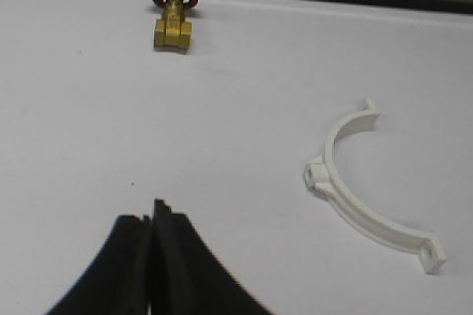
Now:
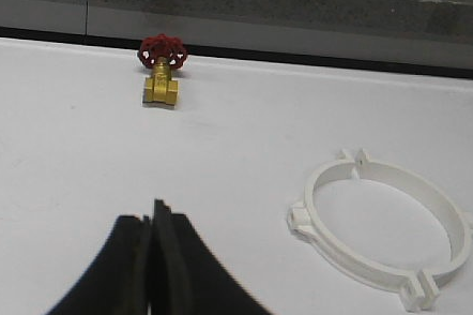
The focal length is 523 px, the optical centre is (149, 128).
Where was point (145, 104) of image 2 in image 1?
[155, 48]
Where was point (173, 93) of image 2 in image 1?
[187, 36]
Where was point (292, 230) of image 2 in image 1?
[309, 187]
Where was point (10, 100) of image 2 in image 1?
[12, 43]
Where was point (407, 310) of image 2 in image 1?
[426, 272]
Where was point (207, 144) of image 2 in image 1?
[221, 91]
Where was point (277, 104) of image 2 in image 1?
[298, 46]
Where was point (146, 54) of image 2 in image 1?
out of view
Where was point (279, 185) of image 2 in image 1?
[297, 138]
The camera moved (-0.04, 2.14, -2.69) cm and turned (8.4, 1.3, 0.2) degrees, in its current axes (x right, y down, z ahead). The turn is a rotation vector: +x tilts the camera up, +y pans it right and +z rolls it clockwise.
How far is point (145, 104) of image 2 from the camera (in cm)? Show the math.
Same point in image 1: (155, 48)
Lens distortion: small
With the camera's turn undone = (155, 48) rotated by (-8.4, -1.3, -0.2) degrees = (143, 125)
Shift in y = 125 - 104 = 21 px
Pixels from centre = 125 - 128 = -3 px
Depth = (focal length × move down - pixels from centre × move ahead) / shift = (523 × 2.14 - (-3) × (-2.69)) / 21 = (1119.22 - 8.07) / 21 = 1111.15 / 21 = 52.9 cm
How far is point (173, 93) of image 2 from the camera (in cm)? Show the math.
Same point in image 1: (187, 36)
Lens distortion: small
With the camera's turn undone = (187, 36) rotated by (-8.4, -1.3, -0.2) degrees = (174, 114)
Shift in y = 114 - 93 = 21 px
Pixels from centre = 114 - 128 = -14 px
Depth = (focal length × move down - pixels from centre × move ahead) / shift = (523 × 2.14 - (-14) × (-2.69)) / 21 = (1119.22 - 37.66) / 21 = 1081.56 / 21 = 51.5 cm
